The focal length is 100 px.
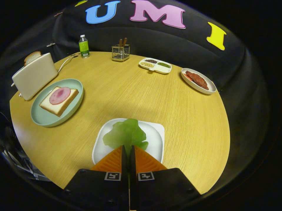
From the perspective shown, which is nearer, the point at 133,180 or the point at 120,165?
the point at 133,180

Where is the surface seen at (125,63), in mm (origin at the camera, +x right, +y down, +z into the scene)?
(-76, -260, 457)

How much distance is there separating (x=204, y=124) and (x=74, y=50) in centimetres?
118.5

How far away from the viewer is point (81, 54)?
466 millimetres

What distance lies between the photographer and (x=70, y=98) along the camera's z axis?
223 millimetres

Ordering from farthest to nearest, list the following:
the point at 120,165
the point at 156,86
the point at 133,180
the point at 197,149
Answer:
the point at 156,86 → the point at 197,149 → the point at 120,165 → the point at 133,180

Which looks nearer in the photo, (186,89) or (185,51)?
(186,89)

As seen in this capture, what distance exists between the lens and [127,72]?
385mm

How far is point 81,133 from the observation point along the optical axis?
0.18 m

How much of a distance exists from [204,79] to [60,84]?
2.211ft

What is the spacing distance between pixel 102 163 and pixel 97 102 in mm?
204

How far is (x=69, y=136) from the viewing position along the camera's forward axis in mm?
164

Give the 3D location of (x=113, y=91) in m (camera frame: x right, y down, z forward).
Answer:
(-0.085, -0.053, 0.290)

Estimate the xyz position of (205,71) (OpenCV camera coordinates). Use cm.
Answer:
(49.0, -29.5, 55.6)

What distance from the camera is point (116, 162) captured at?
88 mm

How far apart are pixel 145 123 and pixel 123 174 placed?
153mm

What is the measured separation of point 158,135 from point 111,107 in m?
0.14

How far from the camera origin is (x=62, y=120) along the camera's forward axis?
16.9cm

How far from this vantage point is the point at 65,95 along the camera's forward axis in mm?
216

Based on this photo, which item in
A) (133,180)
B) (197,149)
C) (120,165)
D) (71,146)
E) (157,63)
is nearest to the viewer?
(133,180)

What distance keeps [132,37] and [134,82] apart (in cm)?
47.4

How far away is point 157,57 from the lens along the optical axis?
593 millimetres

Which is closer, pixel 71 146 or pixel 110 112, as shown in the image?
pixel 71 146
